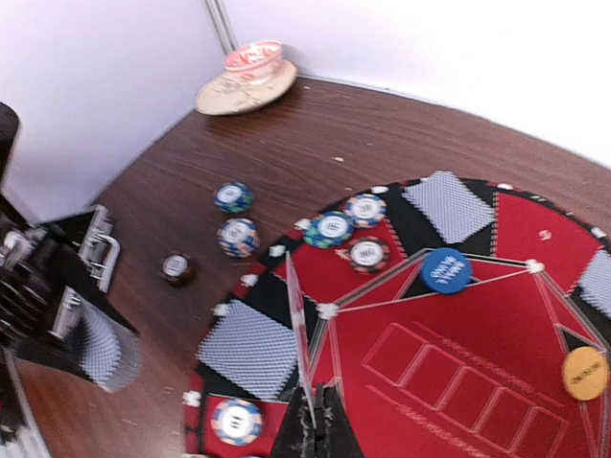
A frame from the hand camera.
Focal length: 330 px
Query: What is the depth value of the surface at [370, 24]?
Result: ~43 cm
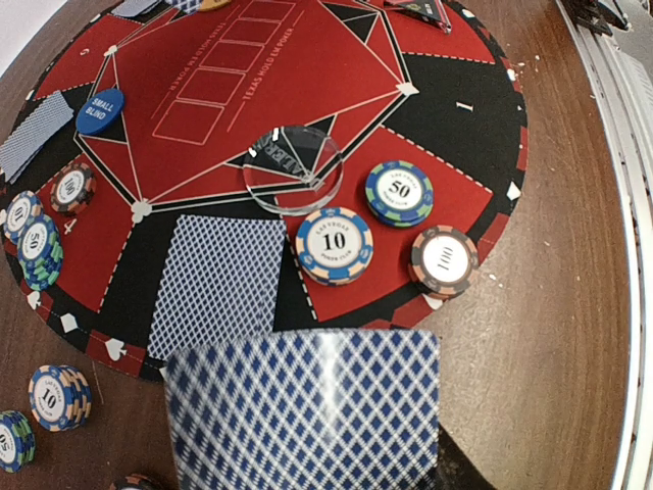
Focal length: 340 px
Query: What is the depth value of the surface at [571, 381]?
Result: ~17 cm
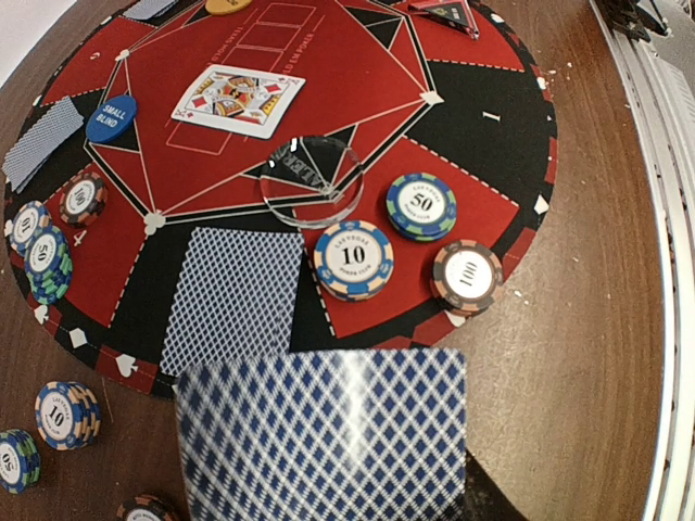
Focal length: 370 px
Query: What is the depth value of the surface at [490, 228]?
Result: ~21 cm
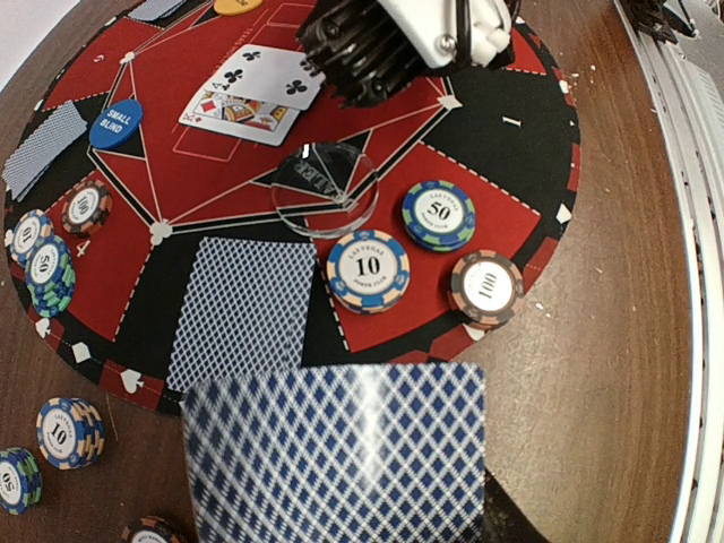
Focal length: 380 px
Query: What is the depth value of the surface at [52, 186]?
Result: ~21 cm
